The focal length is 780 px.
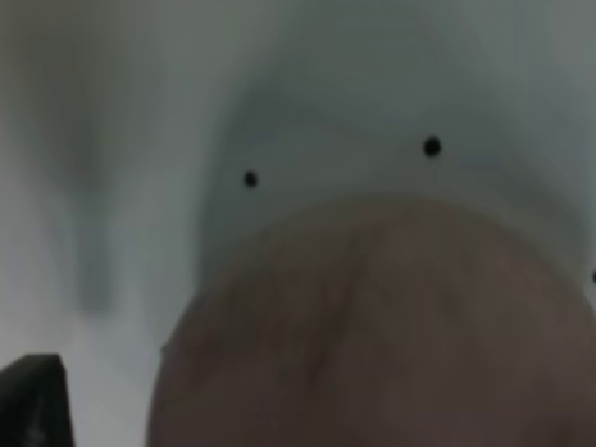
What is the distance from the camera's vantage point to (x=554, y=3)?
0.133m

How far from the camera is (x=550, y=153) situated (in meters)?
0.140

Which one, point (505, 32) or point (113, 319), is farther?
point (113, 319)

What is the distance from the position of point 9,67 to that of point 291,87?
0.051 metres

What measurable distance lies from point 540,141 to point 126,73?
7.6 cm

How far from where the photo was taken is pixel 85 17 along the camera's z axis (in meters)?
0.141

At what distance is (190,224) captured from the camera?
150mm

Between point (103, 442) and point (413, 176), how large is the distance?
3.32 inches

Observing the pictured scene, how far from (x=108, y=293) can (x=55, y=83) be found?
4.1 centimetres

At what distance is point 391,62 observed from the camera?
13.8 centimetres

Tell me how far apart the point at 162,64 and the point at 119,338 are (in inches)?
2.16

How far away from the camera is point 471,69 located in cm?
13.7

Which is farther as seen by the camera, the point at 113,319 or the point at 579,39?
the point at 113,319

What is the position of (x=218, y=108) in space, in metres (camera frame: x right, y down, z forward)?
(-0.014, -0.021, 0.143)

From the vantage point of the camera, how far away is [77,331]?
0.158 meters

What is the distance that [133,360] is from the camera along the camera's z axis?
159 millimetres

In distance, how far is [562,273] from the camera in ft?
0.460

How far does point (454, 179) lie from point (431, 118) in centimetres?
1.2

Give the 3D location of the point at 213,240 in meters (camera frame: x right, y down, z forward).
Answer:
(-0.016, 0.003, 0.150)

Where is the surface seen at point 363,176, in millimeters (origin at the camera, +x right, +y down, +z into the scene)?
(12, -9, 144)
